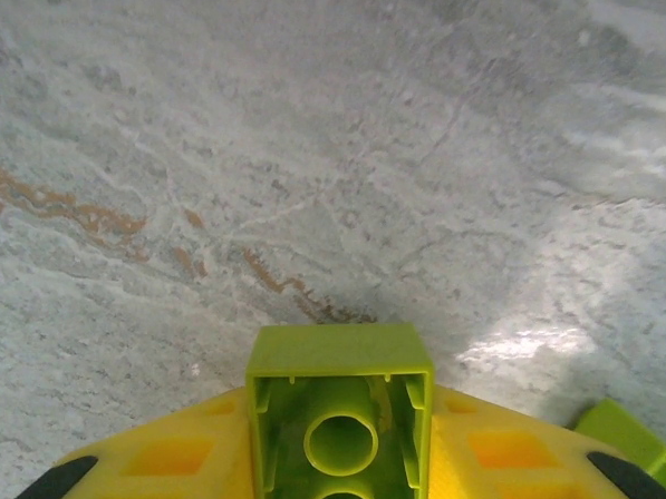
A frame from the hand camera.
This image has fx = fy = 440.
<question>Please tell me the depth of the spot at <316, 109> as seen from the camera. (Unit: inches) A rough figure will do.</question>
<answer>About 4 in</answer>
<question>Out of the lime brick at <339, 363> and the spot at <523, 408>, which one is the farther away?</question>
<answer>The spot at <523, 408></answer>
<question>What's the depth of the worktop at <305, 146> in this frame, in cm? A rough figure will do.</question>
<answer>About 9 cm</answer>
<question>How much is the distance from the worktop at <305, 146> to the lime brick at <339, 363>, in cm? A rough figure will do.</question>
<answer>About 4 cm</answer>
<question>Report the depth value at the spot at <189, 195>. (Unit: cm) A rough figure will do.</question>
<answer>About 9 cm</answer>
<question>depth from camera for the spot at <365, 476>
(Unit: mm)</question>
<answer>About 84 mm</answer>
